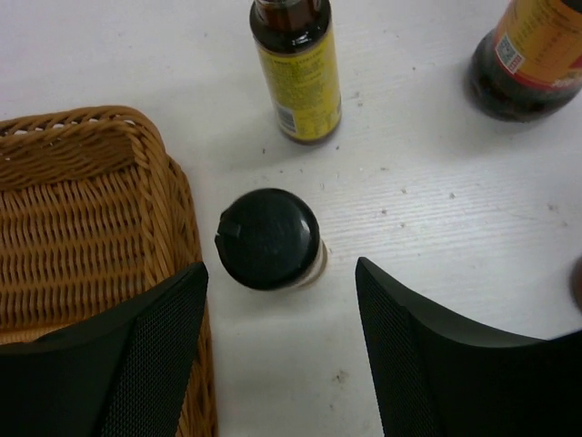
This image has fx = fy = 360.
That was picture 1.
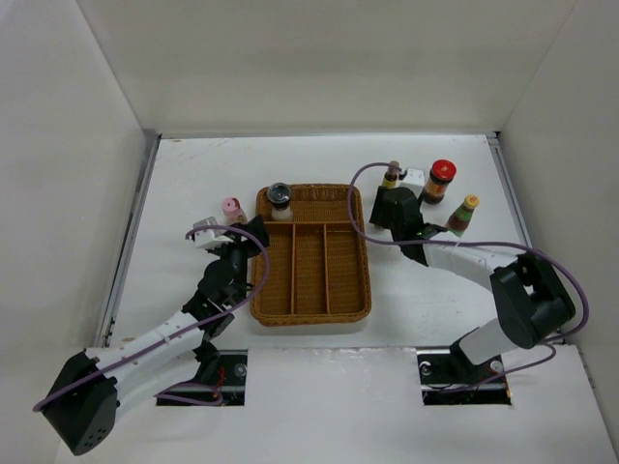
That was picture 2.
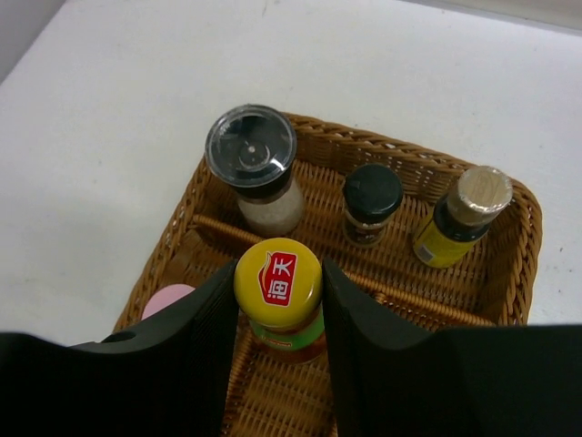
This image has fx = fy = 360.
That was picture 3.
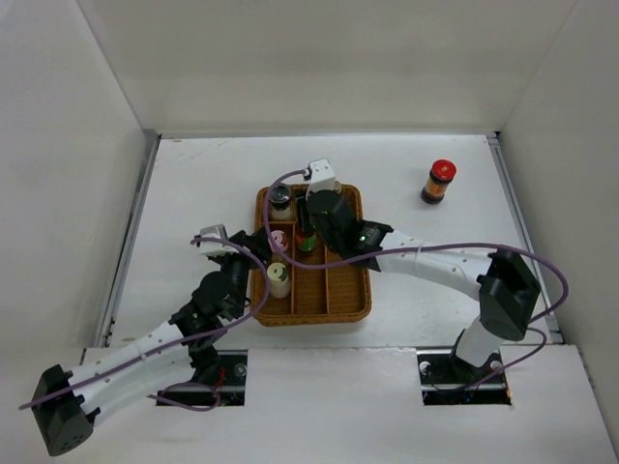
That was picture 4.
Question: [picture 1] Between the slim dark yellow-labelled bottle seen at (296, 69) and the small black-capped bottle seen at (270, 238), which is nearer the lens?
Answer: Checking the small black-capped bottle seen at (270, 238) against the slim dark yellow-labelled bottle seen at (296, 69), the one with less depth is the small black-capped bottle.

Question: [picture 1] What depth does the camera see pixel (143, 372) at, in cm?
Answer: The camera is separated from pixel (143, 372) by 8.7 cm.

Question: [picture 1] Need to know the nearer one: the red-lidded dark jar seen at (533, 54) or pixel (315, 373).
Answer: Of the red-lidded dark jar seen at (533, 54) and pixel (315, 373), the shallower in depth is the red-lidded dark jar seen at (533, 54).

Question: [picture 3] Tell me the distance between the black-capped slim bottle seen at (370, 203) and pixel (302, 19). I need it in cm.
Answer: Measured point to point, the black-capped slim bottle seen at (370, 203) and pixel (302, 19) are 33.1 cm apart.

